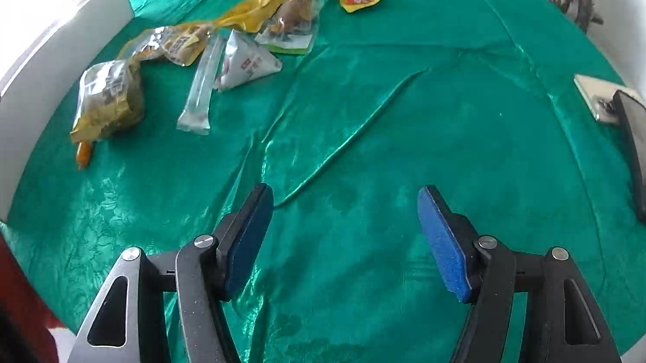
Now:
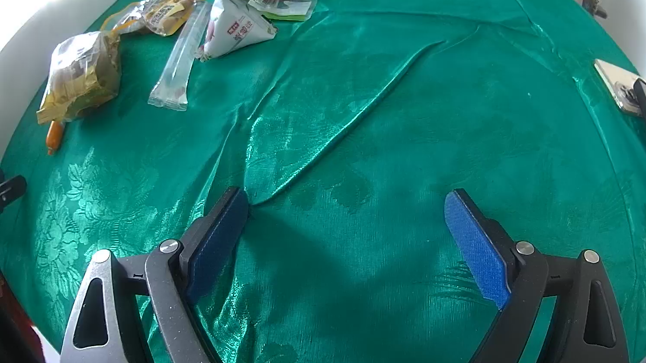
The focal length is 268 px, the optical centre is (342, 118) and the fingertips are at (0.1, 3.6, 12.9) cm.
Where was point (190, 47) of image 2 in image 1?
[209, 78]
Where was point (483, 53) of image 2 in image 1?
[462, 79]
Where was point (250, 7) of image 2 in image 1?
[259, 44]
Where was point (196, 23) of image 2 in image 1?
[212, 57]
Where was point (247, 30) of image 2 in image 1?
[257, 65]
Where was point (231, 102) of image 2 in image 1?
[247, 128]
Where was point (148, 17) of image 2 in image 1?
[166, 48]
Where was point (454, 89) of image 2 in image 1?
[432, 113]
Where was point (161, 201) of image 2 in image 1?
[192, 207]
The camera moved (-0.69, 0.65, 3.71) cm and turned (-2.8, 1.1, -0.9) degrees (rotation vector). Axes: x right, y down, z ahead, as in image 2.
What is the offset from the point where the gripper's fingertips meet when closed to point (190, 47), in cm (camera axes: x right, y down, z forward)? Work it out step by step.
Match in image 1: (209, 78)
Lens distortion: too large to triangulate
Depth by eye: about 17.6 cm
Right of the camera: about -11.6 cm
Down from the camera: about -5.5 cm
From the fingertips = (right, down, depth) - fingertips = (-11.6, -5.5, 17.6) - (0.1, 3.6, 12.9) = (-11.7, -9.1, 4.7) cm
Between the fingers? no
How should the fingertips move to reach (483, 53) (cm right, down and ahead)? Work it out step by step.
Match in image 1: (462, 79)
Lens distortion: too large to triangulate
Depth by eye: about 18.4 cm
Right of the camera: about 11.0 cm
Down from the camera: about -5.1 cm
From the fingertips = (right, down, depth) - fingertips = (11.0, -5.1, 18.4) - (0.1, 3.6, 12.9) = (10.9, -8.7, 5.5) cm
Between the fingers? no
